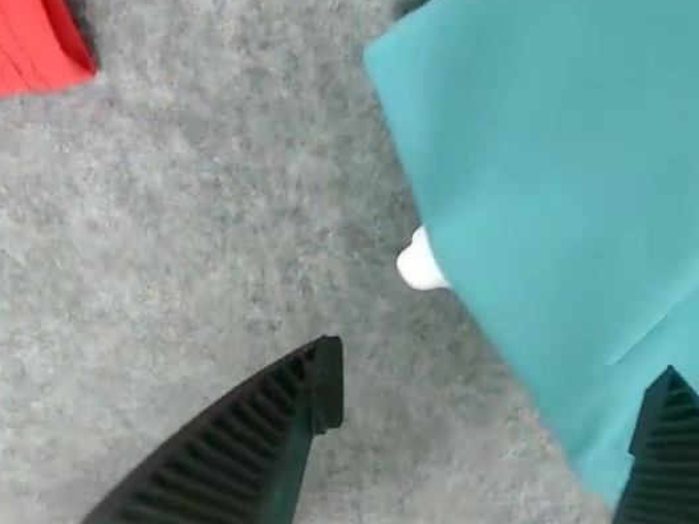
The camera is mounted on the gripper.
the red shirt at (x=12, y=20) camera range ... 18.6 cm
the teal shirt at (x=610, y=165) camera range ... 13.2 cm
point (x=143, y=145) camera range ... 20.0 cm
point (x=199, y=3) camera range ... 17.9 cm
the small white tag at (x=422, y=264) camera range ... 16.7 cm
